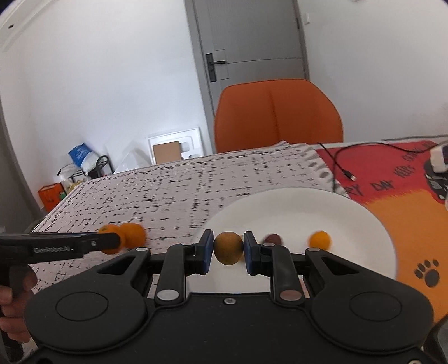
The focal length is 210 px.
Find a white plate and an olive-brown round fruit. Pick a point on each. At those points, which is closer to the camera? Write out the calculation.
White plate: at (294, 207), depth ≈ 25.3 cm
Olive-brown round fruit: at (228, 246), depth ≈ 12.1 cm
Depths: 12.1 < 25.3
Closer: olive-brown round fruit
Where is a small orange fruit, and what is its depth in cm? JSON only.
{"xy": [320, 240], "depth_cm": 19.8}
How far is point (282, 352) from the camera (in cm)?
3.5
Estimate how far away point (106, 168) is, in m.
1.767
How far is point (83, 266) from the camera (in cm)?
23.7
